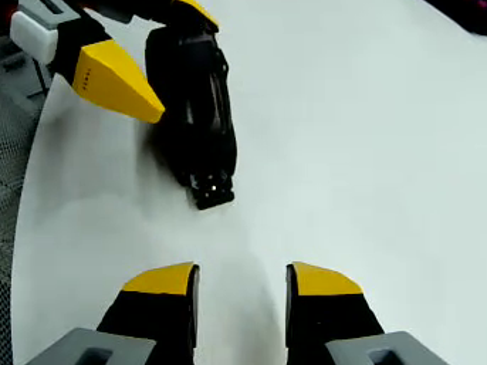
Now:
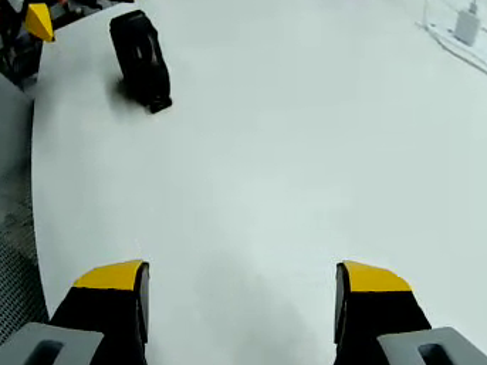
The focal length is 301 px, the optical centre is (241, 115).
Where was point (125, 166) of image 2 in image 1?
hidden
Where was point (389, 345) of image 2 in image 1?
on the gripper
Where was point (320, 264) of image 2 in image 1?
out of view
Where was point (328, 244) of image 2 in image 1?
out of view
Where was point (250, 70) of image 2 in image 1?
[361, 157]
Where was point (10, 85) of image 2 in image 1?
[13, 87]
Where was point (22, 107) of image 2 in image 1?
[23, 121]
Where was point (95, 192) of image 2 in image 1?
hidden
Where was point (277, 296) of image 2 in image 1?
out of view
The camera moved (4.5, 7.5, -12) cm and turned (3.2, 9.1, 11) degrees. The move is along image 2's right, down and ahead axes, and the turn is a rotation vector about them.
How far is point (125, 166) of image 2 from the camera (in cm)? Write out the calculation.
Same point in image 1: hidden, so can't triangulate
Depth by eye: about 23.6 cm
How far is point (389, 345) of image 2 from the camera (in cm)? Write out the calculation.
Same point in image 1: it moves with the camera, so can't triangulate
Depth by eye: about 4.8 cm
